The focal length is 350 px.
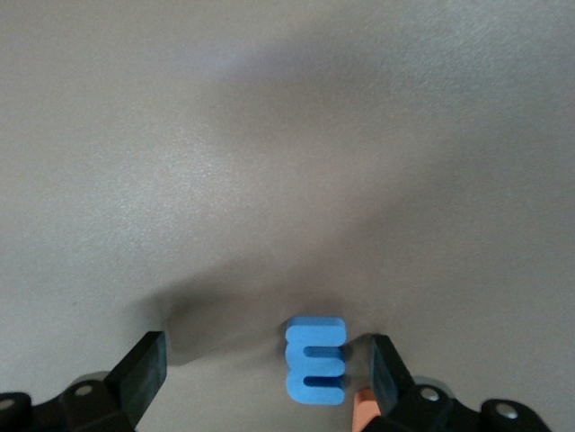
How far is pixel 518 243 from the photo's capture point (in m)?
0.135

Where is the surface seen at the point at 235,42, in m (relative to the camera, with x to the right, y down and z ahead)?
(-0.019, -0.063, 0.124)

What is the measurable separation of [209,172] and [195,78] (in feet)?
0.112

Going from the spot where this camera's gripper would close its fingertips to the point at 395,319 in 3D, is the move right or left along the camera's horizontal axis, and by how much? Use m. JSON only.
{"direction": "right", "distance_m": 0.054}

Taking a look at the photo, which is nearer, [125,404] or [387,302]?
[125,404]

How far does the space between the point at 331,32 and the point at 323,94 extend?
0.069 feet

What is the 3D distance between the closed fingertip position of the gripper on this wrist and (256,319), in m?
0.028

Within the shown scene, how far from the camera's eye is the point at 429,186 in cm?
13.2

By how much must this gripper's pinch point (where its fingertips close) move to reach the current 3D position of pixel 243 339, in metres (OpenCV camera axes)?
(-0.009, -0.011, -0.016)

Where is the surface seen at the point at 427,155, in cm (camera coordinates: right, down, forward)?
(5.1, -2.4, 13.0)

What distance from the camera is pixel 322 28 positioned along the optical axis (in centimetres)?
12.2

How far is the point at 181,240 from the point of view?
0.458ft

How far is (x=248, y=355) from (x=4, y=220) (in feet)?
0.375

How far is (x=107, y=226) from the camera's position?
5.49 inches

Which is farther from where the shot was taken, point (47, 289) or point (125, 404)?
point (47, 289)

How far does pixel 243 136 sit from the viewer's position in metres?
0.130

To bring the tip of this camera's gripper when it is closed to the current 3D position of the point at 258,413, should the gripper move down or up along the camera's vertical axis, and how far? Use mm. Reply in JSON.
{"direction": "down", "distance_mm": 25}

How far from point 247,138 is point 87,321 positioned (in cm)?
10.5

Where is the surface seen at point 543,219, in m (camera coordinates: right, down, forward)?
(0.097, 0.000, 0.133)

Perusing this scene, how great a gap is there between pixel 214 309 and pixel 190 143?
6.8 cm

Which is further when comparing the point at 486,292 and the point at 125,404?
the point at 486,292

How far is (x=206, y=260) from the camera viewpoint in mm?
141

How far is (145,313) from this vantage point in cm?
14.7

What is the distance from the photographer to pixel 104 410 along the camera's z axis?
9.3 centimetres

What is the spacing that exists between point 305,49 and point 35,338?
0.541ft
